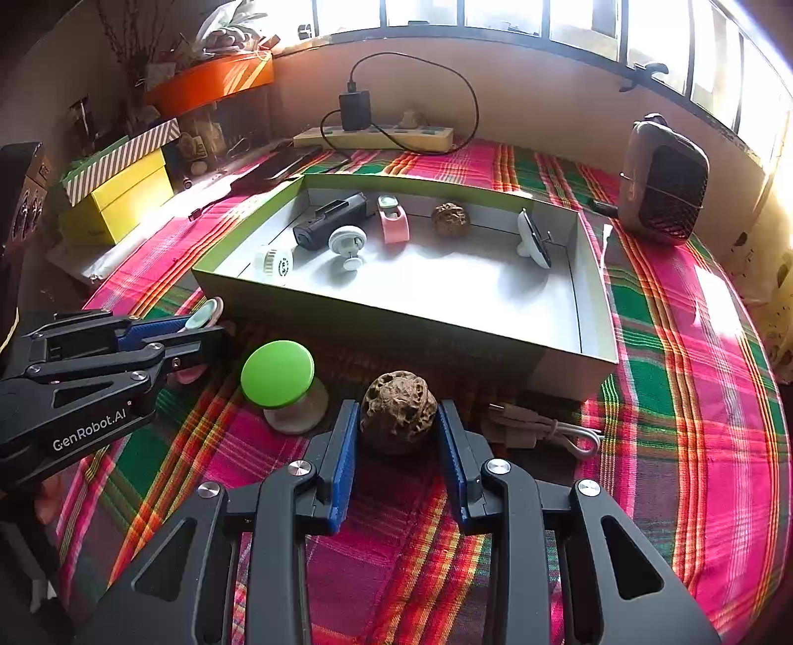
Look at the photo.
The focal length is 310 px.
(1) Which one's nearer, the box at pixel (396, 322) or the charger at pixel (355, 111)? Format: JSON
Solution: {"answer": "box"}
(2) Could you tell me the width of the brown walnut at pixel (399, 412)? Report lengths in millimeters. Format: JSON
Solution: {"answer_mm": 28}
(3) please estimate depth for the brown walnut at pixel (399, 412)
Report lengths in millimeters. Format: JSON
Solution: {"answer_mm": 105}
